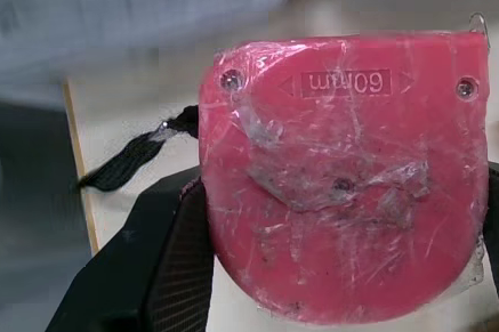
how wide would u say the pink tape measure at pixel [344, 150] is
~5.4 cm
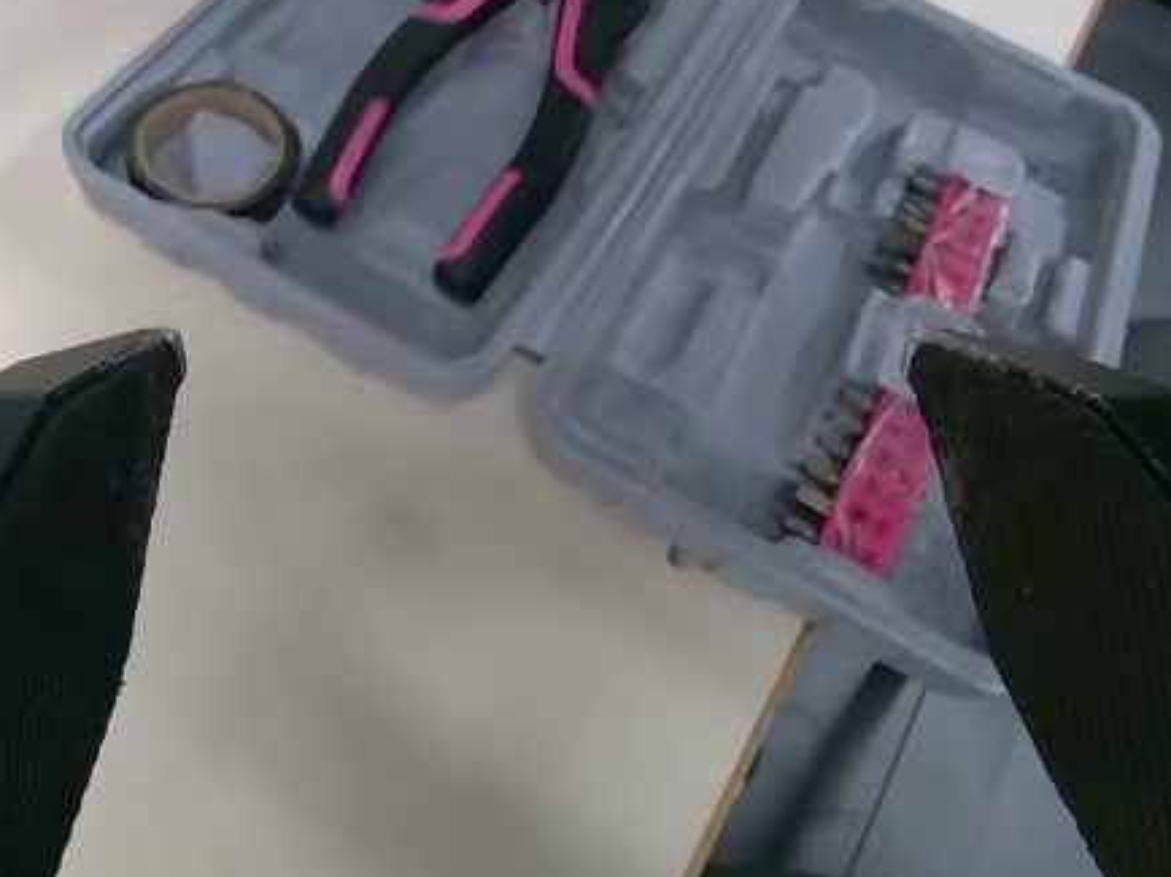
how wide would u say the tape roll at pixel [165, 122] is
~4.1 cm
